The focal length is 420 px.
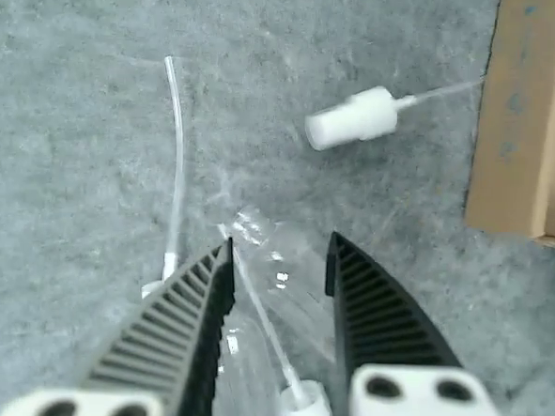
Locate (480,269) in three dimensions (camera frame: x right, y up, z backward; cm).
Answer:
(10.7, -3.3, -22.2)

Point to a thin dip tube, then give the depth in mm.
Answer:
(439, 93), 210 mm

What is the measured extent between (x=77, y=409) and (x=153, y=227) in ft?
0.479

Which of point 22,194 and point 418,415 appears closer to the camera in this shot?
point 418,415

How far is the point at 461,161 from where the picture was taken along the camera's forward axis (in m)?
0.215

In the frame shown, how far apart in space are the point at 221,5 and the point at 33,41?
90 mm

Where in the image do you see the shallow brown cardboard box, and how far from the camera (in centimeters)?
[528, 117], 19.0 centimeters

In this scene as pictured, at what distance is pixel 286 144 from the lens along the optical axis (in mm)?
210

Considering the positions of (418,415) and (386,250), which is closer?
(418,415)

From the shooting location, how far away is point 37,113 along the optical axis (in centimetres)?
20.5

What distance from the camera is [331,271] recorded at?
0.122 metres

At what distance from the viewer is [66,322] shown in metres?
0.213

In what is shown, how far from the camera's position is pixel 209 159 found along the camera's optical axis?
20.9 centimetres

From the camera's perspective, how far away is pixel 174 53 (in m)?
0.204

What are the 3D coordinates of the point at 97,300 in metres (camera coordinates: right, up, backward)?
(-0.089, -0.046, -0.213)

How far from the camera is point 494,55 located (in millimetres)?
210

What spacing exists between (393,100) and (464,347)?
0.448 ft

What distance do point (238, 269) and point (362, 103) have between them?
100 millimetres

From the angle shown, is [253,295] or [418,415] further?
[253,295]
